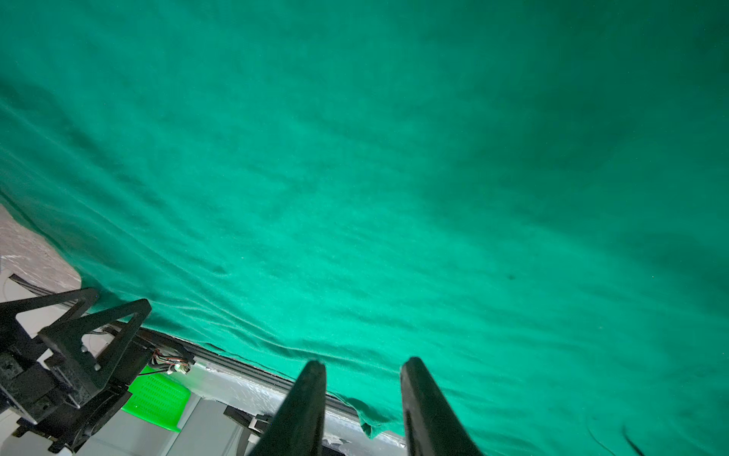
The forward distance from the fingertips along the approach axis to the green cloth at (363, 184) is thirty-two millimetres.
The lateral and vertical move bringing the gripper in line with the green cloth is one millimetre left and fifty-seven millimetres up.
